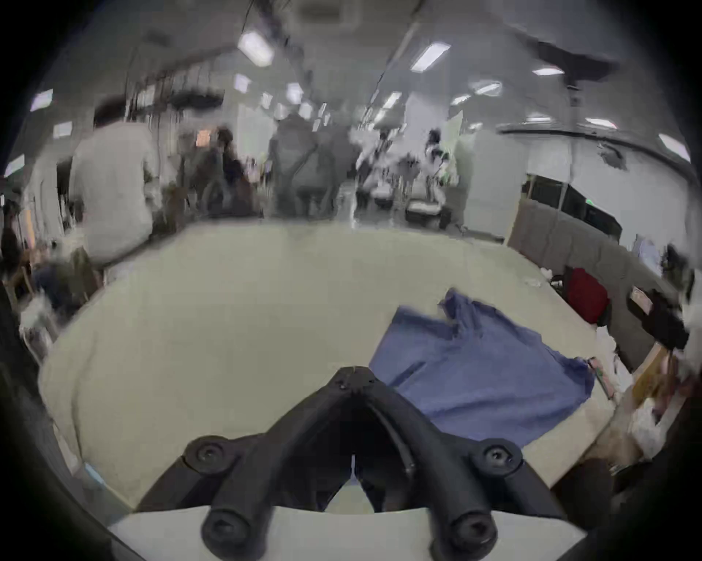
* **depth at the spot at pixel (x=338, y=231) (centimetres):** 90.2
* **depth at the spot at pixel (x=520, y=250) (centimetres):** 99.3
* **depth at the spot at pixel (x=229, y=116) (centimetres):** 424.1
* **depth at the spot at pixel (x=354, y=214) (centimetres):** 314.4
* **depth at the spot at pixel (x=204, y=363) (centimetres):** 28.3
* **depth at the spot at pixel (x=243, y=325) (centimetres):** 37.6
